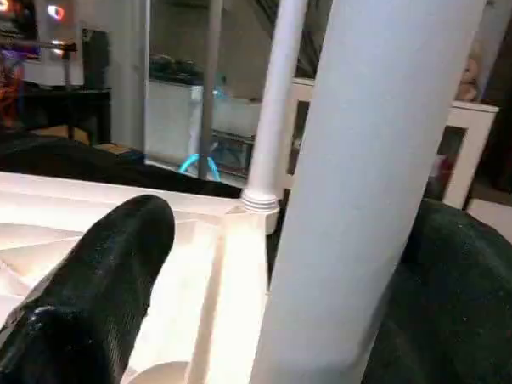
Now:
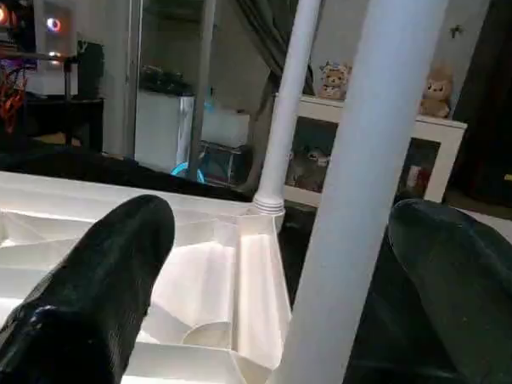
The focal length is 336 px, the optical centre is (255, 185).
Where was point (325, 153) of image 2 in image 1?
hidden
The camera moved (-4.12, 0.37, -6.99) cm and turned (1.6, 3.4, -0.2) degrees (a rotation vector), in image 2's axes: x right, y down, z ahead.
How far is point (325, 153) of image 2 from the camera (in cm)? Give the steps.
Match in image 1: hidden, so can't triangulate
Depth ≈ 129.4 cm
